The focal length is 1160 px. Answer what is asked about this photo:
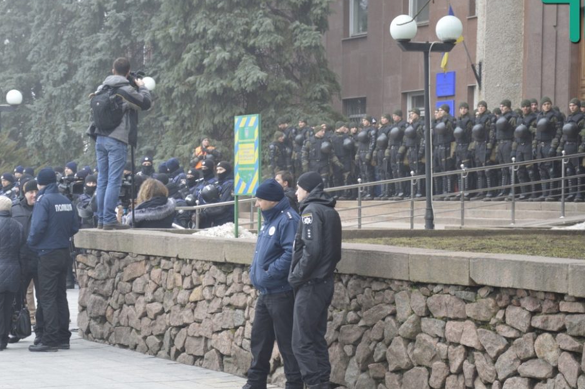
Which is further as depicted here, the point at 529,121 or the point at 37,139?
the point at 37,139

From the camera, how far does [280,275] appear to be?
30.5 feet

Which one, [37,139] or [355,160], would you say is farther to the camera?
[37,139]

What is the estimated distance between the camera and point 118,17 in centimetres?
3400

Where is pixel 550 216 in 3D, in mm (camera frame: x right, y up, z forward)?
(4152, -354, 18744)

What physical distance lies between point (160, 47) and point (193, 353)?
20.9 metres

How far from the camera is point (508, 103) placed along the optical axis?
20.4 metres

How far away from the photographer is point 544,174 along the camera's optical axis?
19850 millimetres

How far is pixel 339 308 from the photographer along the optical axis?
965 cm

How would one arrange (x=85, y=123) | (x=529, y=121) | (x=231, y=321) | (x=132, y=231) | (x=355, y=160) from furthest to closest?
(x=85, y=123)
(x=355, y=160)
(x=529, y=121)
(x=132, y=231)
(x=231, y=321)

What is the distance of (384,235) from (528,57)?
45.2 ft

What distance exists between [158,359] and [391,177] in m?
11.4

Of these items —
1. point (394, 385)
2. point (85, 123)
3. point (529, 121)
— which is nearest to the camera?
point (394, 385)

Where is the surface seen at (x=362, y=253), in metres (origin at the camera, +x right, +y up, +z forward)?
(0.56, -0.47, 9.31)

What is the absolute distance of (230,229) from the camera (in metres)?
13.8

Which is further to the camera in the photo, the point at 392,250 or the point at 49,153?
the point at 49,153

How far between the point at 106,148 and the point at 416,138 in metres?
10.2

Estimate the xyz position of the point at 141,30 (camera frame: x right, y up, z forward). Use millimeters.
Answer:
(-4472, 4855, 34230)

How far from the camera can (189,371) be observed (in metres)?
11.4

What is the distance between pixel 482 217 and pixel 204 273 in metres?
9.39

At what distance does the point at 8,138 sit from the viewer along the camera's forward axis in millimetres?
38807

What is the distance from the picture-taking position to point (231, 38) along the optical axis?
99.2ft

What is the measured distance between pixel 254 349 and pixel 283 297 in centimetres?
66
